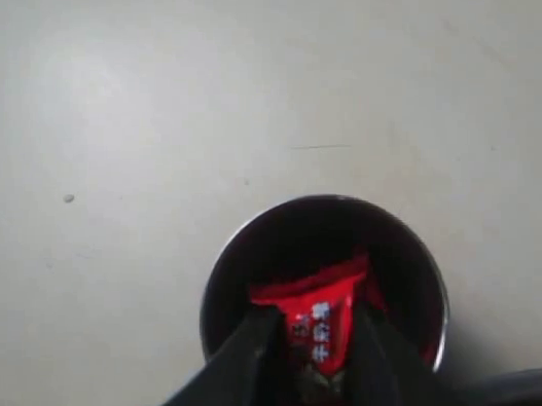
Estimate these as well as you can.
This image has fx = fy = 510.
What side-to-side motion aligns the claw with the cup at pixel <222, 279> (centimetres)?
left 2.7
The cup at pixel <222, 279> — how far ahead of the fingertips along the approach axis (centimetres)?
2.9
